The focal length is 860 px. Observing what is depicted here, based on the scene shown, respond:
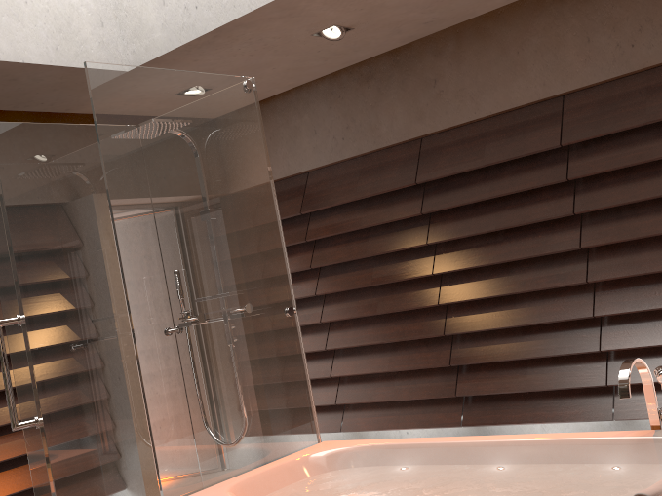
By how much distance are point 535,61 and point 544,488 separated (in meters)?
2.76

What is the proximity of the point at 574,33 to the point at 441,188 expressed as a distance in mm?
1201

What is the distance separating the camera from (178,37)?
4347 mm

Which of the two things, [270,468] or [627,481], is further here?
[270,468]

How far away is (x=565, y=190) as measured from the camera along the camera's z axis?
4.75 m

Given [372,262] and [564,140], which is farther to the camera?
[372,262]

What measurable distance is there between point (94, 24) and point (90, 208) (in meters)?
0.99

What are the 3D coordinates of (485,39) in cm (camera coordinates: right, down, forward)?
(89, -121, 500)

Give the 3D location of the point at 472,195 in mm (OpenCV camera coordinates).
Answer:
(834, -310, 5071)

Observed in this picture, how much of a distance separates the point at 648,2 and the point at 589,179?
957 millimetres

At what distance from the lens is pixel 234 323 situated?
367cm

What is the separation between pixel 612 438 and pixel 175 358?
1.66 metres

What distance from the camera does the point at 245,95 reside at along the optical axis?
13.0 ft

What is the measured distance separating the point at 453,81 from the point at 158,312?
8.47ft

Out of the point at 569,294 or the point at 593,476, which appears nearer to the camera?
the point at 593,476

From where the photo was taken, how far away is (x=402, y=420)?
556cm

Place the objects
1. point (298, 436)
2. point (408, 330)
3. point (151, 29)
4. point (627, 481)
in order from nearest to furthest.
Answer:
point (627, 481) → point (298, 436) → point (151, 29) → point (408, 330)

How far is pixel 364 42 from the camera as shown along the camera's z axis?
487 centimetres

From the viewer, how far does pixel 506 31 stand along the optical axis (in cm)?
491

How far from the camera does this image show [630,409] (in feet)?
15.0

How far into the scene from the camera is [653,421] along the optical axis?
9.73ft

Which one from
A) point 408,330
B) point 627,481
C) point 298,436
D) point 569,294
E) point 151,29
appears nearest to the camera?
point 627,481

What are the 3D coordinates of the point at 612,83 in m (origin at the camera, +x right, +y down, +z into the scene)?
(1.52, -0.89, 4.61)
